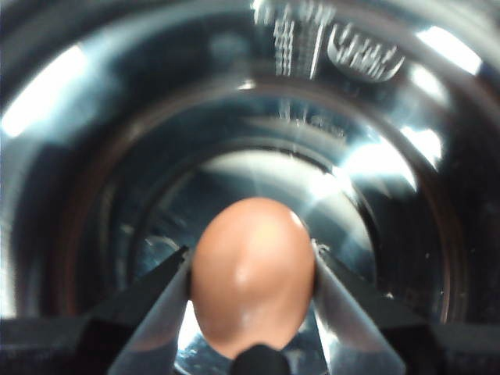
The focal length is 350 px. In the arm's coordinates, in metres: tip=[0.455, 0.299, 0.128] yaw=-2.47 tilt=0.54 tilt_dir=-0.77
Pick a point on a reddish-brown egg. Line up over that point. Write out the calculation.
Reddish-brown egg: pixel (251, 297)
Going straight down, the gripper lands at: (259, 271)
Gap right in the picture ≈ -0.001 m
Gap up in the picture ≈ -0.006 m
Picture right, in the arm's axes = (cos(yaw), sin(yaw)) = (cos(-2.47), sin(-2.47)) = (-0.783, -0.622)
Picture up, in the arm's axes = (-sin(yaw), cos(yaw)) = (0.622, -0.783)
Move = gap right · picture right + gap up · picture up = -0.001 · (-0.783, -0.622) + (-0.006) · (0.622, -0.783) = (-0.003, 0.005) m
New position = tip + move = (0.455, 0.299) + (-0.003, 0.005) = (0.452, 0.304) m
Distance to move = √((-0.003)² + 0.005²) = 0.006 m
Lined up before the move (within 0.02 m)? 0.006 < 0.02, so yes
